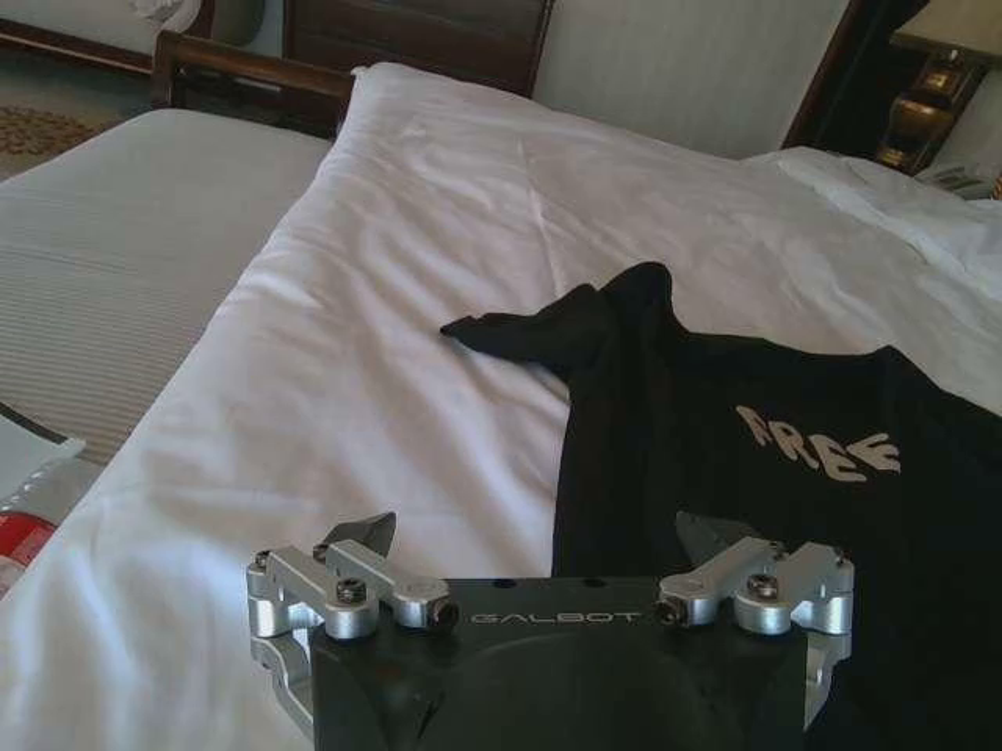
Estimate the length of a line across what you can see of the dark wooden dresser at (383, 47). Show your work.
True span ~ 115.2 cm
Edges: (284, 47), (542, 47)
Span in pixels = 542 - 284 = 258 px
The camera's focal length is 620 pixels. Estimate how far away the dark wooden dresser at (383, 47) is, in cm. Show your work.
Depth = focal length * true span / span in pixels = 620 * 115.2 / 258 = 276.8 cm
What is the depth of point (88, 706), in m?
0.24
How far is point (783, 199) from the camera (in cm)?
130.2
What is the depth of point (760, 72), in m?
3.34
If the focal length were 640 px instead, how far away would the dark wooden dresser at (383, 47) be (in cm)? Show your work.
Depth = focal length * true span / span in pixels = 640 * 115.2 / 258 = 285.8 cm
